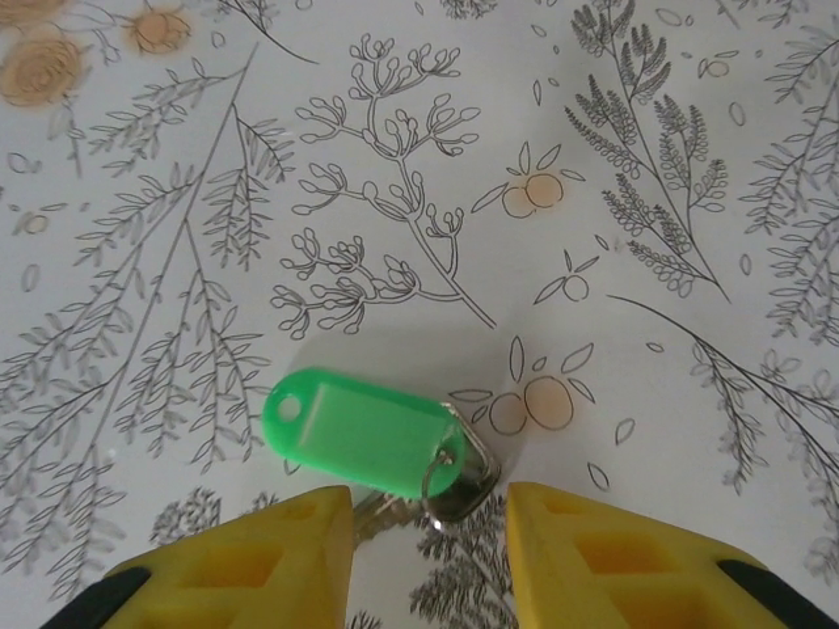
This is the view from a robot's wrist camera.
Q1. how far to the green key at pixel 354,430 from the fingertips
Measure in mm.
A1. The Euclidean distance from the gripper fingertips to the green key at pixel 354,430 is 28 millimeters.

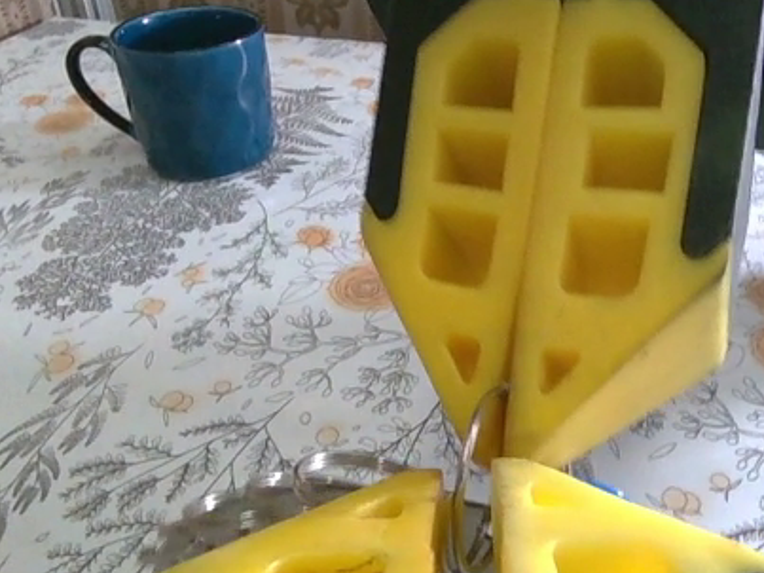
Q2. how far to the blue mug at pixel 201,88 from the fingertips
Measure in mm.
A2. The Euclidean distance from the gripper fingertips to the blue mug at pixel 201,88 is 374 millimeters.

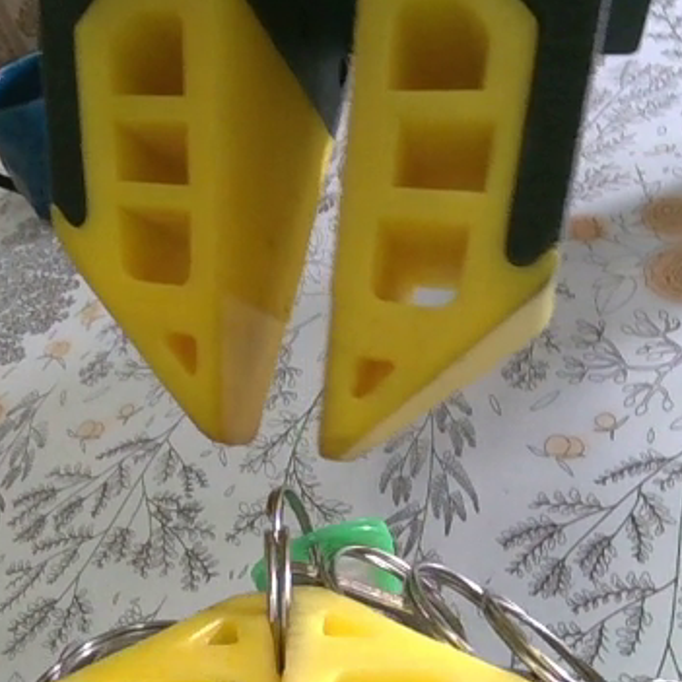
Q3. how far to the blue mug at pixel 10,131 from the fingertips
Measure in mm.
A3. The Euclidean distance from the gripper fingertips to the blue mug at pixel 10,131 is 410 millimeters.

